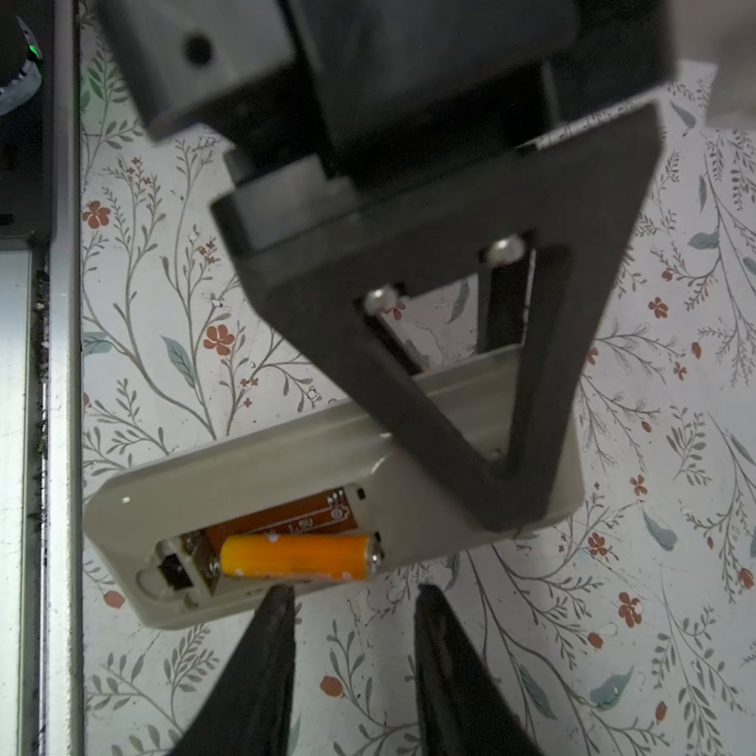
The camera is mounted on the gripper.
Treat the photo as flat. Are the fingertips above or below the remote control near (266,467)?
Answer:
Below.
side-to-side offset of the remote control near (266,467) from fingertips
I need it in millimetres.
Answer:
Left by 20 mm.
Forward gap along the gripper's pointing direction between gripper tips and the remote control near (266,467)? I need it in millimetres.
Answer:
22 mm.
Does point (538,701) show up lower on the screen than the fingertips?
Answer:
Yes.
